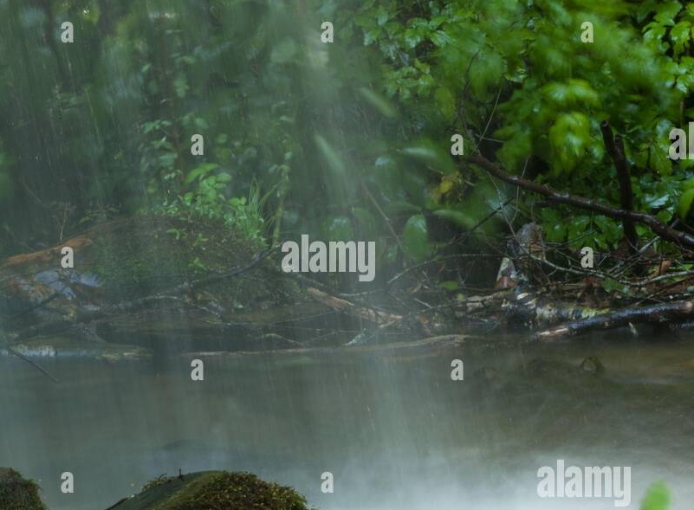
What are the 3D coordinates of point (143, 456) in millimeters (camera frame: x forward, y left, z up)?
(3085, 656, -650)

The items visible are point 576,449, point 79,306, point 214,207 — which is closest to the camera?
point 576,449

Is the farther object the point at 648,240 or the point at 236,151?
the point at 236,151

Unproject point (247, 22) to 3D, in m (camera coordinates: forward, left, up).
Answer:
(5.07, 0.52, 1.21)

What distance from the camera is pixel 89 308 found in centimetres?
439

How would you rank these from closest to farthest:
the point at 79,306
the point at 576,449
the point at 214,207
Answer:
the point at 576,449 < the point at 79,306 < the point at 214,207

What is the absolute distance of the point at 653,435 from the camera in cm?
297

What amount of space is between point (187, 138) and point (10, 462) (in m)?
2.81

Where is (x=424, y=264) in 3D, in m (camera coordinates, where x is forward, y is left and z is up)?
(4.75, -0.38, -0.05)

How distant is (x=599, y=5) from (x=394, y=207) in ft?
4.38

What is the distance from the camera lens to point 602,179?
191 inches

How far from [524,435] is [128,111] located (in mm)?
3428

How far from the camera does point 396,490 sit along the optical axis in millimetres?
2737

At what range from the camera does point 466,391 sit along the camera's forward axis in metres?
3.55

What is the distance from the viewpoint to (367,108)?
503 cm

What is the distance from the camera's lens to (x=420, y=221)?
4.63 m

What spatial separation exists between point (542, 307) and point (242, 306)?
54.0 inches

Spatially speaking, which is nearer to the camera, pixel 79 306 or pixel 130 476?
pixel 130 476

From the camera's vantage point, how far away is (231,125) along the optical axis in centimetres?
543

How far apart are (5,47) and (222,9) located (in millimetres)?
1293

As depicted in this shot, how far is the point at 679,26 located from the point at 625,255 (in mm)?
1132

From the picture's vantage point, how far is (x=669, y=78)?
4.51m

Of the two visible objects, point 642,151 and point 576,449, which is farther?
point 642,151
